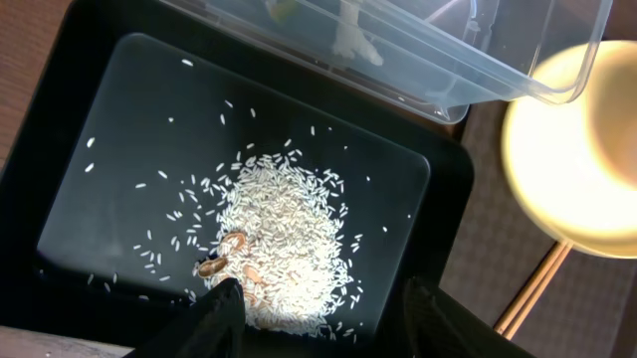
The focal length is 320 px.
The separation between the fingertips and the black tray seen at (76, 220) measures seven inches.
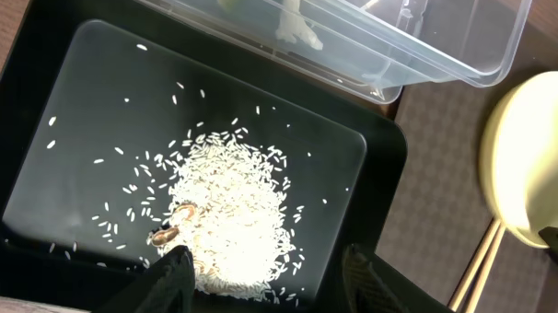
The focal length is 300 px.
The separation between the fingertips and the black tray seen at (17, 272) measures seven inches.
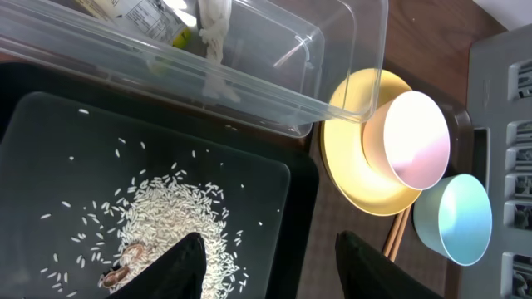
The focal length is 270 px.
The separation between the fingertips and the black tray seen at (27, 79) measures nine inches.
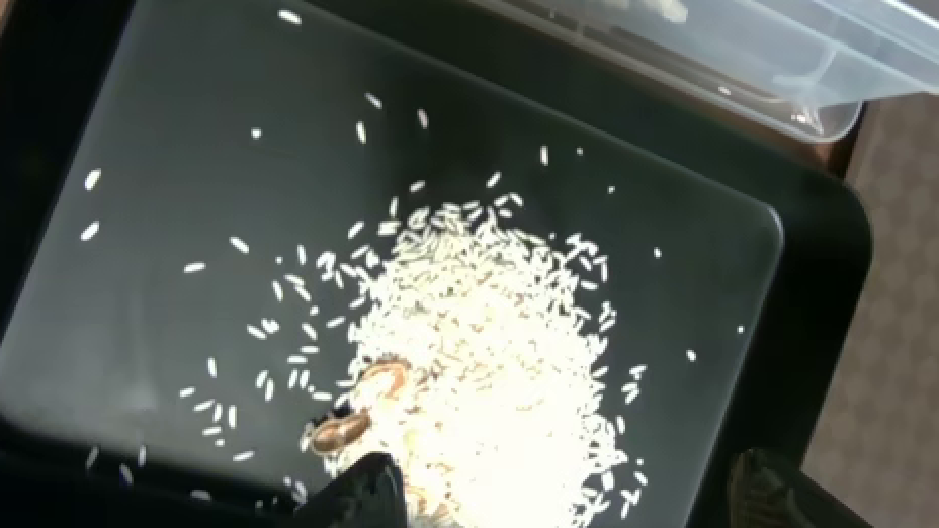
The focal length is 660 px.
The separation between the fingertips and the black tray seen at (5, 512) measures seven inches.
